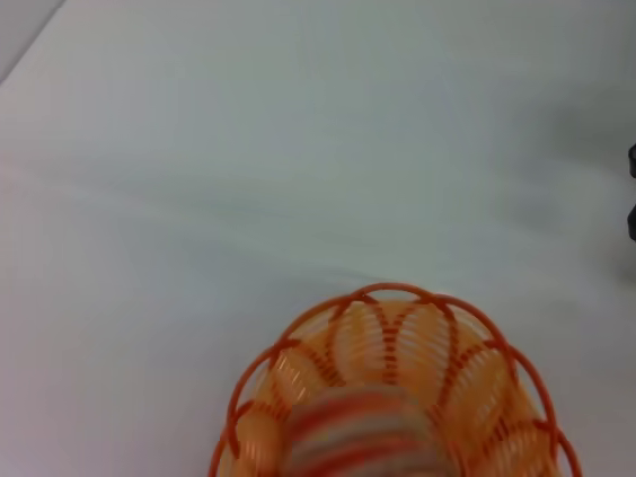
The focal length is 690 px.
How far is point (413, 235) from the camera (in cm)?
35.8
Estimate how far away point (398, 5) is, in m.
0.47
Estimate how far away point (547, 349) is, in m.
0.32
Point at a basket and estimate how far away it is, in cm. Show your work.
Position in the image: (431, 344)
Endpoints: (239, 380), (540, 380)
Span in the image = 540 - 239 = 301 px
Actual span ≈ 13.4 cm
Depth = focal length · actual span / span in the image = 690 · 13.4 / 301 = 30.7 cm
